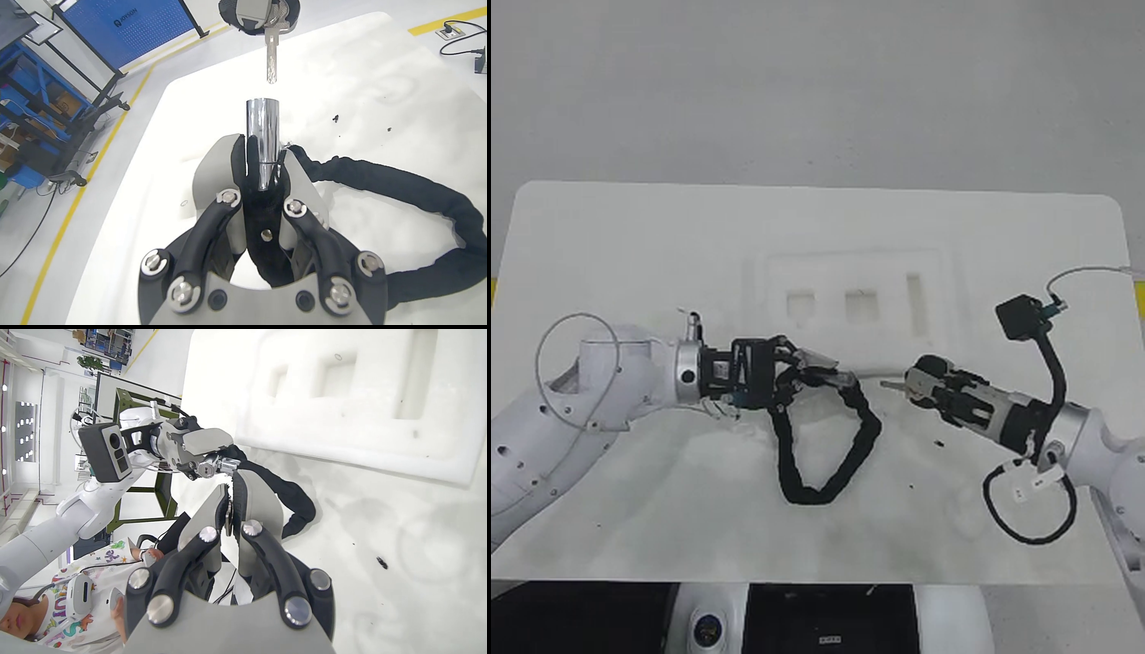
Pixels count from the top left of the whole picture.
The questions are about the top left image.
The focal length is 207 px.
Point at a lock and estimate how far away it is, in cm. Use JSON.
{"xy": [264, 118], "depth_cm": 12.2}
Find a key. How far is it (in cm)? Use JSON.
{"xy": [272, 57], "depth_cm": 15.5}
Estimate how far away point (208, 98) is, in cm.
47.2
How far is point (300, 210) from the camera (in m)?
0.089
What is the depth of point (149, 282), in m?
0.068
